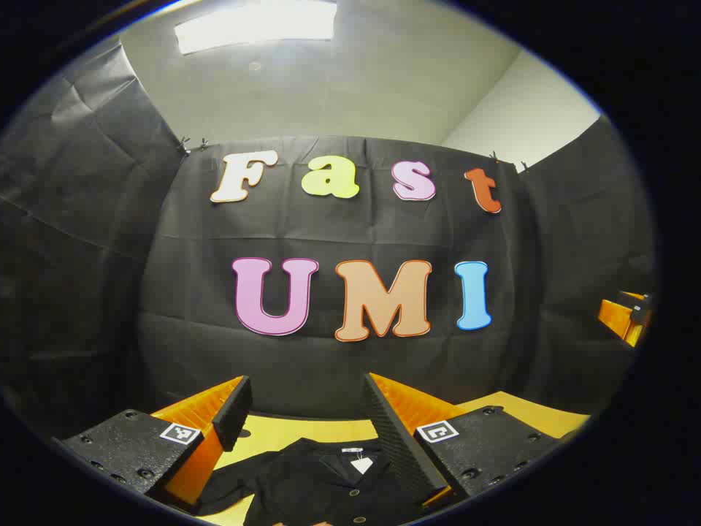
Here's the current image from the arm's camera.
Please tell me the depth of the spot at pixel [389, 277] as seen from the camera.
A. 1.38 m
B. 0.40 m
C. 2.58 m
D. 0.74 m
D
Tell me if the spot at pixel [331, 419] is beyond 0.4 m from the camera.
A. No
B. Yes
B
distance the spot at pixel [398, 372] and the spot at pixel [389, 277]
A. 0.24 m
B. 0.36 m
B
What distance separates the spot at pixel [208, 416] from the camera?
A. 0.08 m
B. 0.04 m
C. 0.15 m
A
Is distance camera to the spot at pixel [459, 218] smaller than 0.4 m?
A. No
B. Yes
A
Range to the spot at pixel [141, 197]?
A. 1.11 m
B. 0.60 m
B
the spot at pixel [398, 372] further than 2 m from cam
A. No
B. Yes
A
